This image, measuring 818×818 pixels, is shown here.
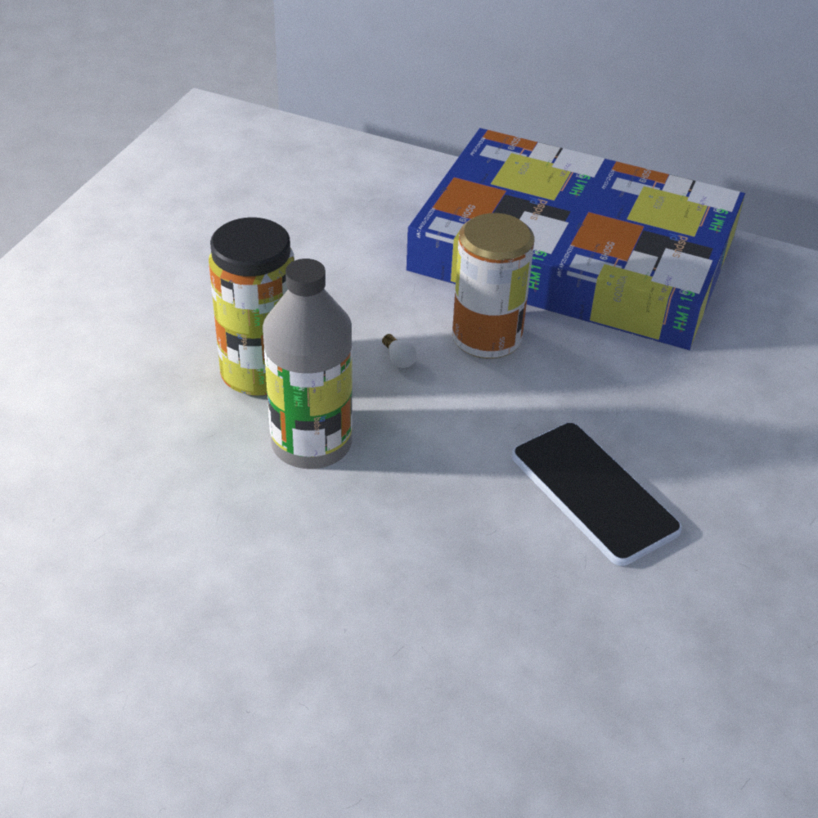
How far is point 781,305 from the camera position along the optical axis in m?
1.205

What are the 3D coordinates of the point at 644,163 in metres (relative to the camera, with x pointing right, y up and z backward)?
(0.297, 0.310, -1.550)

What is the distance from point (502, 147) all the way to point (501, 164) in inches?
1.30

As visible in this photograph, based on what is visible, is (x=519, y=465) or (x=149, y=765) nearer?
(x=149, y=765)

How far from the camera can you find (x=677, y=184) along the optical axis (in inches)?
49.43

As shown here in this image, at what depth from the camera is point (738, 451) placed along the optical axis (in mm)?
1060

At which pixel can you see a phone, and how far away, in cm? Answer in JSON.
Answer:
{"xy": [596, 493], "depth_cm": 100.8}

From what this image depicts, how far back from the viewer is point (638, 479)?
1.032 meters

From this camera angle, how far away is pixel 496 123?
160.0 cm

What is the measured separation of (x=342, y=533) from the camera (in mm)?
980

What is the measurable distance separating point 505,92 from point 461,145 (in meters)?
0.107

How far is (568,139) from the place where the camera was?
157.2 centimetres

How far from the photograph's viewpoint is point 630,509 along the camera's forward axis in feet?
3.272

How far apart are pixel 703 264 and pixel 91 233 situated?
612mm

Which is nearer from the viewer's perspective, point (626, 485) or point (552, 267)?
point (626, 485)

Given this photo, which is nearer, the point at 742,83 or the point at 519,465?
the point at 519,465

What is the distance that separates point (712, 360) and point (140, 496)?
0.534 meters

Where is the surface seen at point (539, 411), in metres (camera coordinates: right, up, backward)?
(0.116, -0.002, -1.088)

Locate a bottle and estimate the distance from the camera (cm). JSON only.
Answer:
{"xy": [308, 370], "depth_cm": 95.2}
